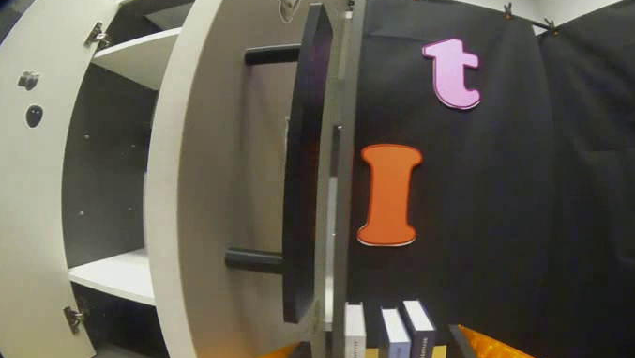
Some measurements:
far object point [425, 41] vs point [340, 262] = point [425, 41]
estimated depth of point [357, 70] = 308 millimetres
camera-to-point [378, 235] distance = 708 millimetres
